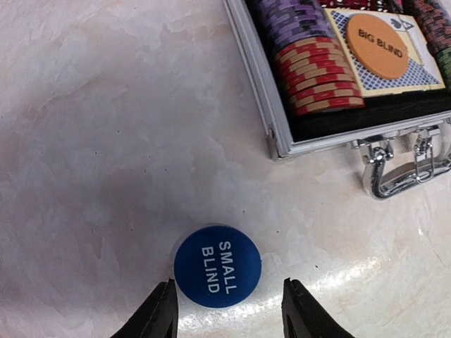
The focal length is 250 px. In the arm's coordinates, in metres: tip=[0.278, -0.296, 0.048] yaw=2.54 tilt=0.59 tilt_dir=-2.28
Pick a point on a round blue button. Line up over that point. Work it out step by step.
Round blue button: pixel (218, 260)
Spot straight below the gripper: (224, 270)
Gap right in the picture ~ -0.004 m
Gap up in the picture ~ 0.006 m
Picture right, in the arm's axes = (cos(yaw), sin(yaw)) = (cos(2.54), sin(2.54)) = (-0.824, 0.566)
Picture up, in the arm's axes = (-sin(yaw), cos(yaw)) = (-0.566, -0.824)
Move = gap right * picture right + gap up * picture up = -0.004 * (-0.824, 0.566) + 0.006 * (-0.566, -0.824) = (0.000, -0.007) m
New position = tip + move = (0.278, -0.296) + (0.000, -0.007) = (0.278, -0.303) m
Distance to move = sqrt(0.000**2 + (-0.007)**2) = 0.007 m
Lined up already (within 0.02 m)? 0.007 < 0.02, so yes
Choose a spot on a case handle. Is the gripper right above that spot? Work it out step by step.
Case handle: pixel (426, 167)
Spot straight below the gripper: (224, 270)
Gap right in the picture ~ 0.138 m
Gap up in the picture ~ 0.053 m
Picture right, in the arm's axes = (cos(yaw), sin(yaw)) = (cos(2.54), sin(2.54)) = (-0.824, 0.566)
Picture up, in the arm's axes = (-sin(yaw), cos(yaw)) = (-0.566, -0.824)
Move = gap right * picture right + gap up * picture up = 0.138 * (-0.824, 0.566) + 0.053 * (-0.566, -0.824) = (-0.144, 0.034) m
New position = tip + move = (0.278, -0.296) + (-0.144, 0.034) = (0.134, -0.262) m
Distance to move = sqrt((-0.144)**2 + 0.034**2) = 0.148 m
Lined up (within 0.02 m)? 0.148 >= 0.02, so no
